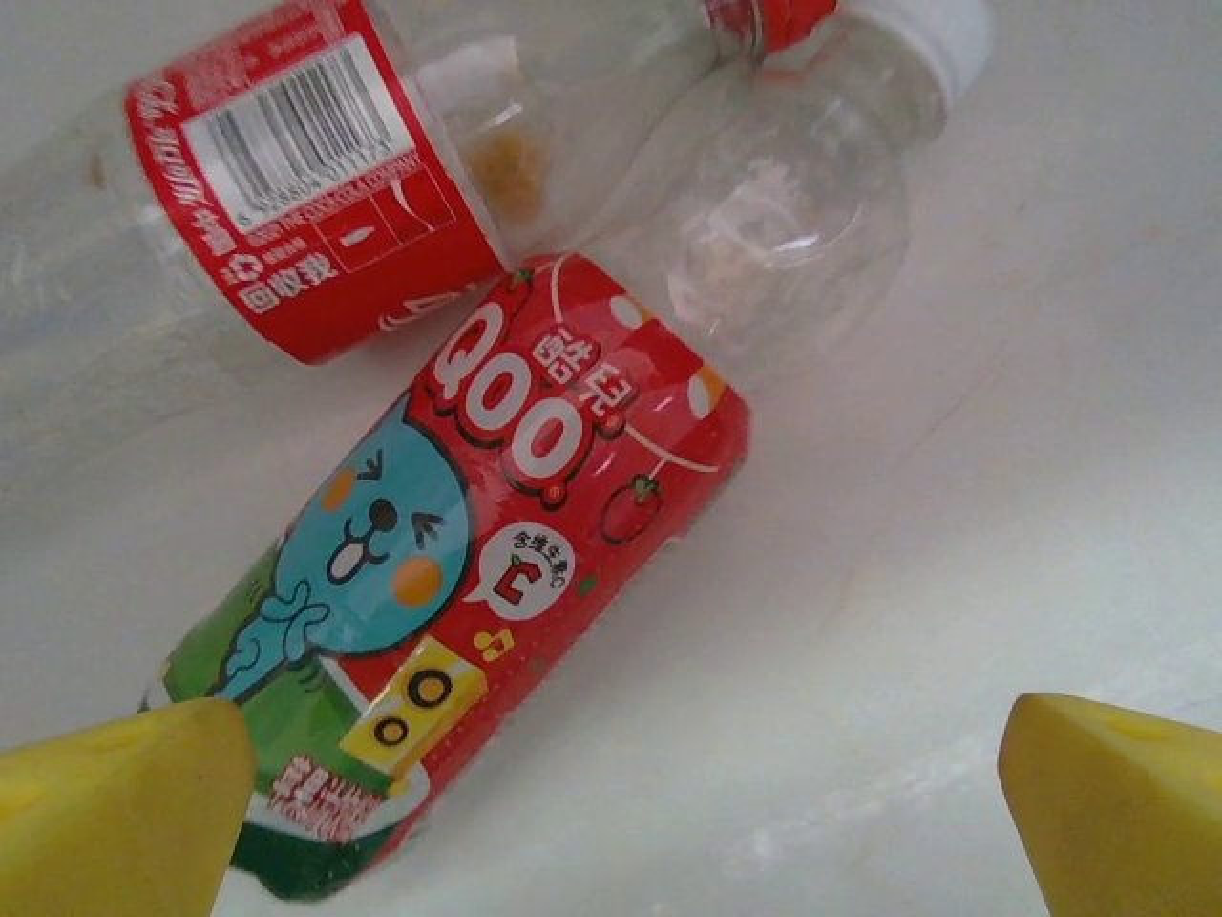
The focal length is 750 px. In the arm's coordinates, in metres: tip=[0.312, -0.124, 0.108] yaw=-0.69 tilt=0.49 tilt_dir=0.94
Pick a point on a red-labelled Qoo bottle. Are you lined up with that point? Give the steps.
Red-labelled Qoo bottle: pixel (499, 575)
Where the gripper would land: (637, 616)
Gap right in the image ~ -0.021 m
Gap up in the image ~ 0.016 m
Image right, in the arm's axes = (cos(yaw), sin(yaw)) = (cos(-0.69), sin(-0.69)) = (0.771, -0.637)
Image up, in the arm's axes = (-sin(yaw), cos(yaw)) = (0.637, 0.771)
Move = gap right * image right + gap up * image up = -0.021 * (0.771, -0.637) + 0.016 * (0.637, 0.771) = (-0.006, 0.026) m
Target = tip + move = (0.312, -0.124) + (-0.006, 0.026) = (0.306, -0.098) m
Distance to move = sqrt((-0.006)**2 + 0.026**2) = 0.027 m
Lined up (within 0.02 m)? 0.027 >= 0.02, so no
